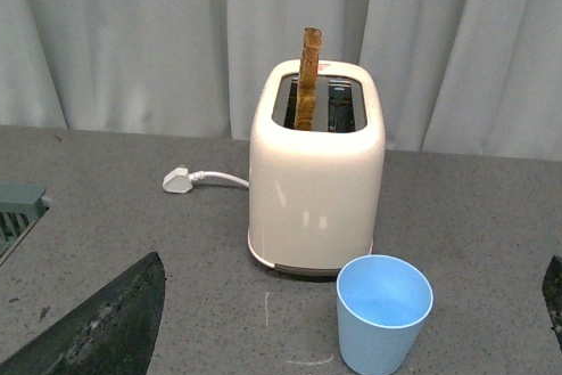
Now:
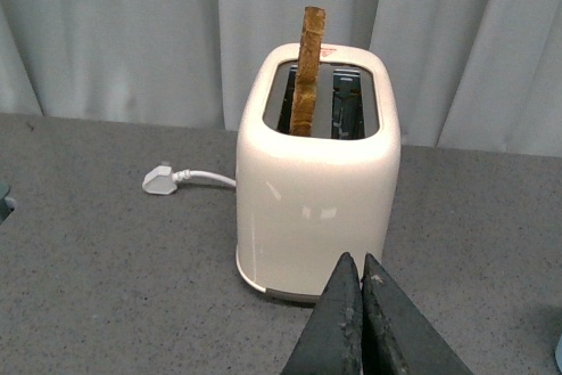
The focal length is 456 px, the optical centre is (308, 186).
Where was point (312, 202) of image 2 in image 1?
[313, 185]
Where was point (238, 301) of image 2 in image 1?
[250, 277]
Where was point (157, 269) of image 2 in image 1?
[179, 253]
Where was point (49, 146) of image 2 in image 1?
[76, 154]
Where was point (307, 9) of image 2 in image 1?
[307, 30]
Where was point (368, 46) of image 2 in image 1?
[358, 59]
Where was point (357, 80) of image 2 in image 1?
[349, 89]
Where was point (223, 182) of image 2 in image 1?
[233, 182]
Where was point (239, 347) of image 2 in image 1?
[253, 312]
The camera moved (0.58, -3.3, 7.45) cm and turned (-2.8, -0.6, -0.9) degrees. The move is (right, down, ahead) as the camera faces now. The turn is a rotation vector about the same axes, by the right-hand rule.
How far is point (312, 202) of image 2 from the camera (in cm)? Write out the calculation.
Match in image 1: (313, 185)
Lens distortion: small
With the camera's turn undone = (313, 185) rotated by (2.8, 0.6, 0.9) degrees = (318, 163)
Parallax in y = 163 - 202 = -39 px
Pixels from centre = 163 - 186 = -23 px
Depth = (focal length * move down - pixels from centre * move ahead) / parallax = (456 * (-3.3) - (-23) * 7.45) / (-39) = (-1504.8 - (-171.35)) / (-39) = -1333.45 / (-39) = 34.2 cm
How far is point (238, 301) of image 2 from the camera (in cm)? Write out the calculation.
Match in image 1: (250, 277)
Lens distortion: small
With the camera's turn undone = (250, 277) rotated by (2.8, 0.6, 0.9) degrees = (254, 253)
Parallax in y = 253 - 301 = -48 px
Pixels from centre = 253 - 186 = 67 px
Depth = (focal length * move down - pixels from centre * move ahead) / parallax = (456 * (-3.3) - 67 * 7.45) / (-48) = (-1504.8 - 499.15) / (-48) = -2003.95 / (-48) = 41.7 cm
